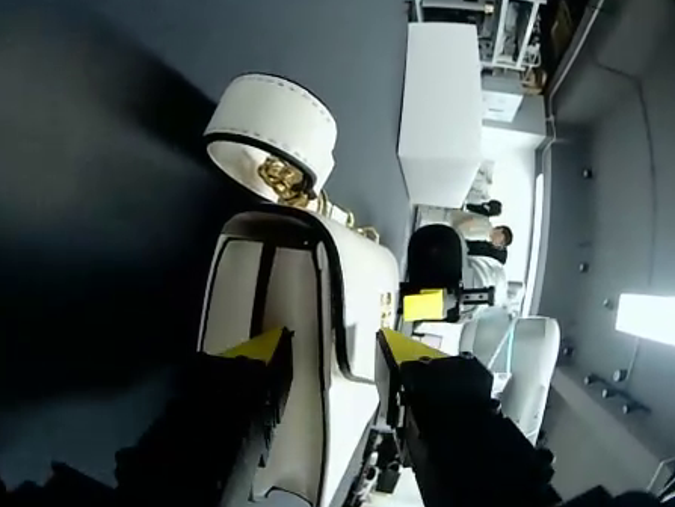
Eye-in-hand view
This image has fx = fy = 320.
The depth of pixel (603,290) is 3.286 m.
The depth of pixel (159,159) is 0.089 m.
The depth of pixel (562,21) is 2.840 m.
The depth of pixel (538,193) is 5.007 m.
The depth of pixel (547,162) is 4.704 m.
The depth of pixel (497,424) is 0.066 m.
